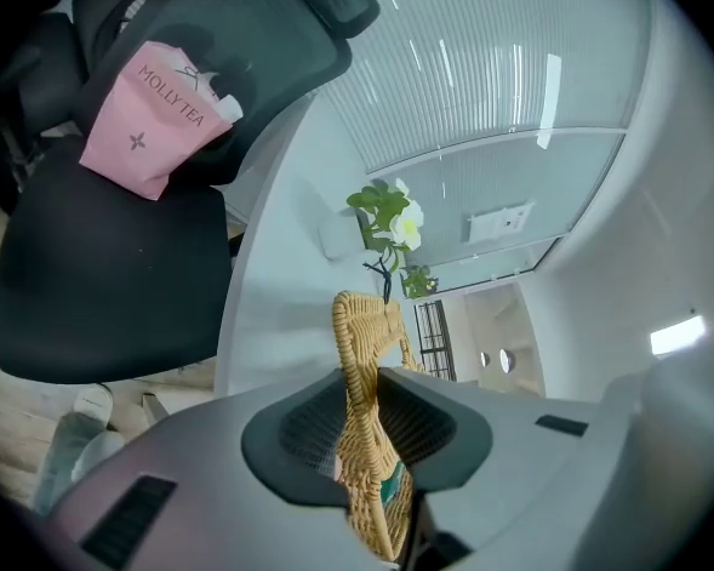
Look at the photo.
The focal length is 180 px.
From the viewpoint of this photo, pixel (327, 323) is 24 cm away.
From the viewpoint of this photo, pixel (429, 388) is 8 cm away.
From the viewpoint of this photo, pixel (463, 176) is 77 cm away.
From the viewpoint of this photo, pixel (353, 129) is 57 cm away.
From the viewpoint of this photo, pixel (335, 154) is 41 cm away.
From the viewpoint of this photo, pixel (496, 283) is 214 cm away.
